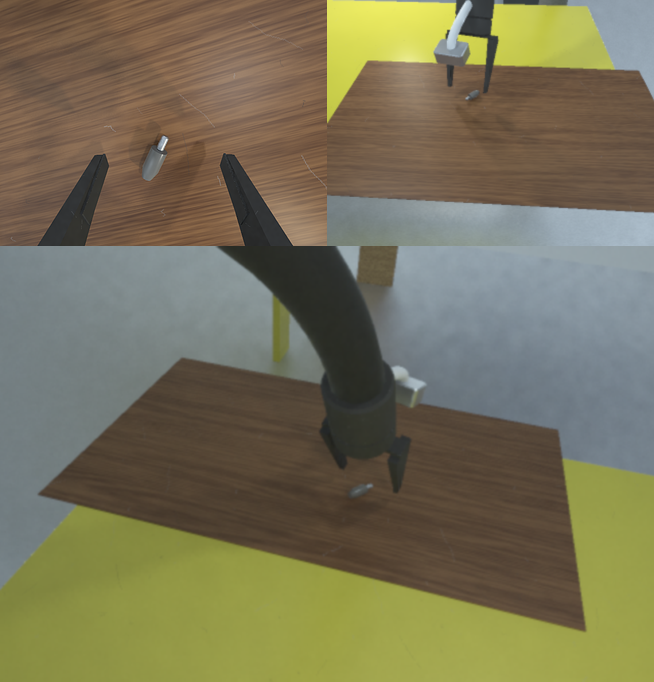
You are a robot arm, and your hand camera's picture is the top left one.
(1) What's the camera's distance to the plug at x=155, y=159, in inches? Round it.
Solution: 4
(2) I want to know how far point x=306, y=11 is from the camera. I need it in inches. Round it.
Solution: 4
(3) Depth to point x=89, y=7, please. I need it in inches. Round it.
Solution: 4
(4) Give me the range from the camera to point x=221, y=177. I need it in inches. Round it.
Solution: 5
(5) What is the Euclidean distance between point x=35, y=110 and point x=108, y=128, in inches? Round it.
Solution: 2
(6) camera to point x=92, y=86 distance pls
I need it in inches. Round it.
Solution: 4
